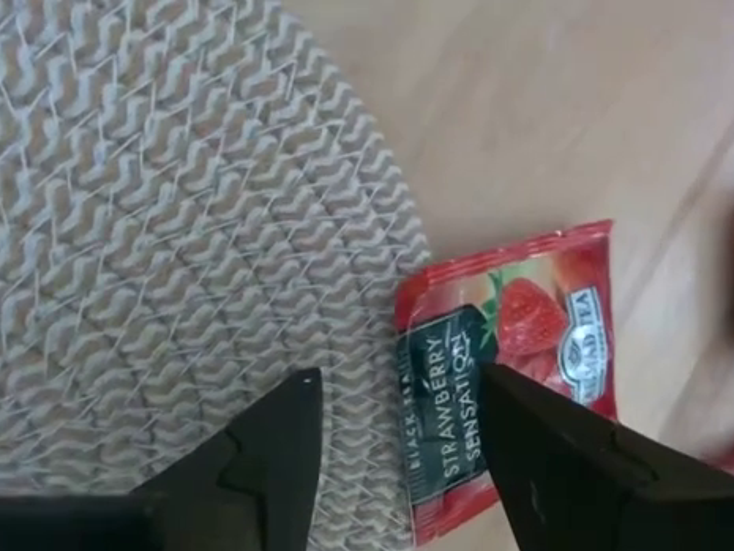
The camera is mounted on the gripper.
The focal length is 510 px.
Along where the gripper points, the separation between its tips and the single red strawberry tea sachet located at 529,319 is 2.0 cm.
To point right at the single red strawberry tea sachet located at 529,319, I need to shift 3.4 cm to the right and 0.5 cm up.
